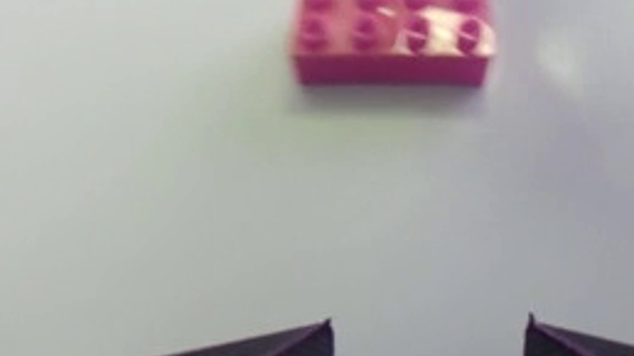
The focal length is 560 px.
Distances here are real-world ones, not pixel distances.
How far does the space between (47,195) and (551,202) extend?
17.3 centimetres

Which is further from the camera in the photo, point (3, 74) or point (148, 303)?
point (3, 74)

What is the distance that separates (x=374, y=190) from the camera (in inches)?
6.73

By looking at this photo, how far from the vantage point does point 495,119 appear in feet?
0.570

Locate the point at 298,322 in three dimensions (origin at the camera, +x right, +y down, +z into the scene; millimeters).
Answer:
(-6, 42, 160)

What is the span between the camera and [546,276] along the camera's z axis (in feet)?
0.505

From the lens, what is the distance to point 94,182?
0.186m

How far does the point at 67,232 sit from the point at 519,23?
176 mm

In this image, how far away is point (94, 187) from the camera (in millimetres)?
185

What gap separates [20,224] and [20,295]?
0.026m

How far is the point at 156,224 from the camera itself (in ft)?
0.581

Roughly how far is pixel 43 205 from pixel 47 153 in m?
0.020

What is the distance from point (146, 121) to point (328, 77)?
0.217 feet

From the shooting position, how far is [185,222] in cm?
17.6

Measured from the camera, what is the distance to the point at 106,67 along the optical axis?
20.3cm

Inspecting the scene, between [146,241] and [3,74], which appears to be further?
[3,74]

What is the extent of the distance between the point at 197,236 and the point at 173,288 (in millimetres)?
18

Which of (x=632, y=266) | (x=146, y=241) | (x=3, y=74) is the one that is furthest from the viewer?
(x=3, y=74)

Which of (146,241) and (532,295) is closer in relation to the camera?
(532,295)

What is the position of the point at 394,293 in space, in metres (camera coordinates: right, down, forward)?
(0.022, 0.034, 0.159)

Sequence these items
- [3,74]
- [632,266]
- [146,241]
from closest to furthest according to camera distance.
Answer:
[632,266], [146,241], [3,74]

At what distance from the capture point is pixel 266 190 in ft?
0.577

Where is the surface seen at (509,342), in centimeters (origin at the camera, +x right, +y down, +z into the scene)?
(5.4, 4.8, 14.9)
